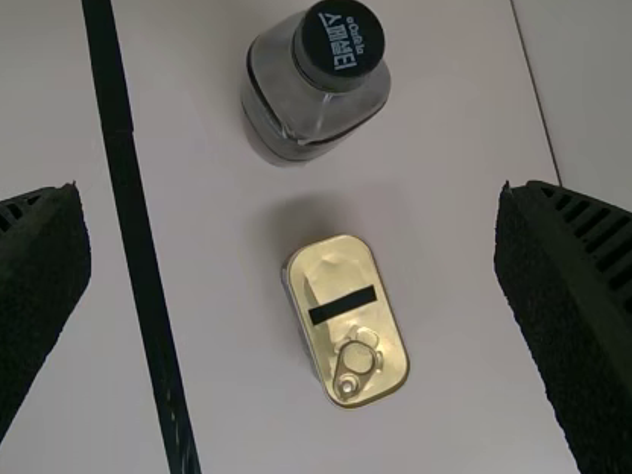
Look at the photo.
Operator: Can the hand, opened 0.1 m, get around the bottle @ (319, 79)? Answer yes or no.
Robot: Yes
